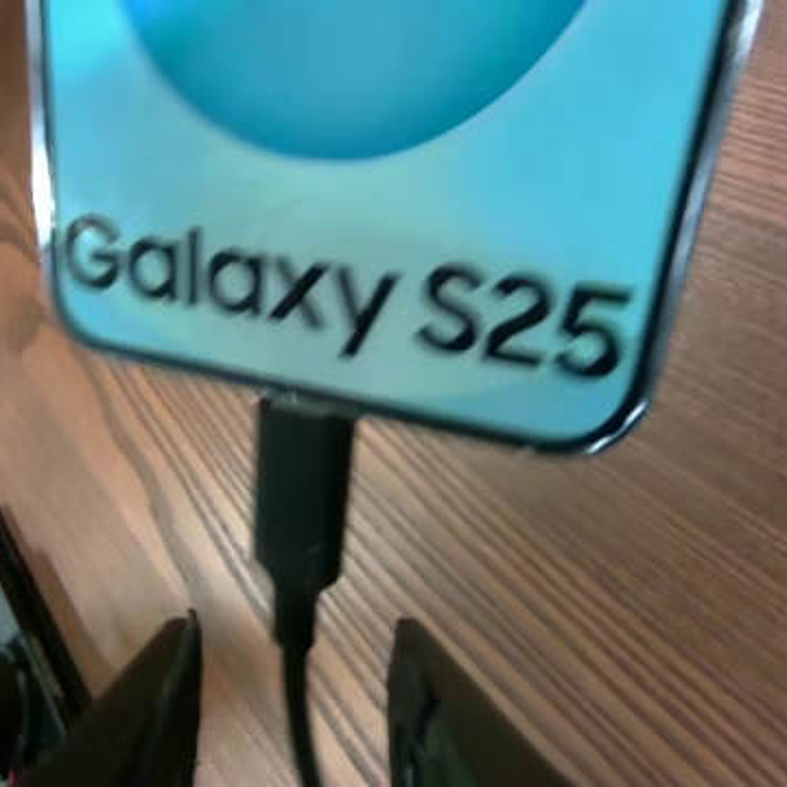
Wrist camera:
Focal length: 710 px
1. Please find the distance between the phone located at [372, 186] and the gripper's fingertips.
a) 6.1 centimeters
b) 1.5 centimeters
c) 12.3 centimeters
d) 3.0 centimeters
a
